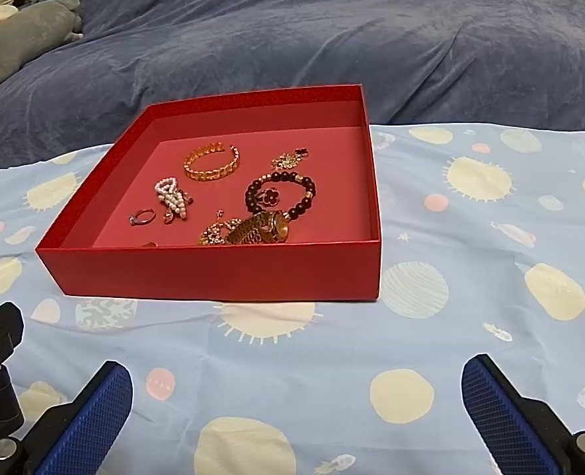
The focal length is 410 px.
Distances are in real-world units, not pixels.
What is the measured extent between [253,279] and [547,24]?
100.7cm

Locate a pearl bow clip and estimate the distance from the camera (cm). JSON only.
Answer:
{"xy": [173, 197], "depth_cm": 33.7}

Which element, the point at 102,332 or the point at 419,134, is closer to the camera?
the point at 102,332

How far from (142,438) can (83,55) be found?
1.034 meters

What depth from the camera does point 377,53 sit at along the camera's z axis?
2.485 ft

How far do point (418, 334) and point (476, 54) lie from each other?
741mm

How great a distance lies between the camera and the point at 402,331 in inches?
9.18

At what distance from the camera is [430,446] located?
0.579 feet

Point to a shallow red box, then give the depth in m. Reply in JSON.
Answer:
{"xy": [213, 272], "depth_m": 0.245}

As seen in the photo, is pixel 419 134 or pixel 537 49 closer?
pixel 419 134

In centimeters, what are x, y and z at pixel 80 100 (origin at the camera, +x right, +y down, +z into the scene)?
(-50.4, -32.8, 84.0)

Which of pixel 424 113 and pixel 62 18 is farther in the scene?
pixel 62 18

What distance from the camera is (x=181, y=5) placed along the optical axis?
105.9cm

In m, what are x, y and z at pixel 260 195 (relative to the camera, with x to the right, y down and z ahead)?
(-0.028, -0.036, 0.349)

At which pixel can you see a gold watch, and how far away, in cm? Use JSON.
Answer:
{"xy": [256, 230], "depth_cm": 30.6}

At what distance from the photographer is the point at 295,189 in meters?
0.351

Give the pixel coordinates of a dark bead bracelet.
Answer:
(279, 197)

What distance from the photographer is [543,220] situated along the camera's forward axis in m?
0.288

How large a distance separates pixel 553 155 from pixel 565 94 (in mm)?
555

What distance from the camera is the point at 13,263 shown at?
0.314m

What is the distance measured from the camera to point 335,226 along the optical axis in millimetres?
307

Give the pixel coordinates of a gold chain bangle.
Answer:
[213,163]
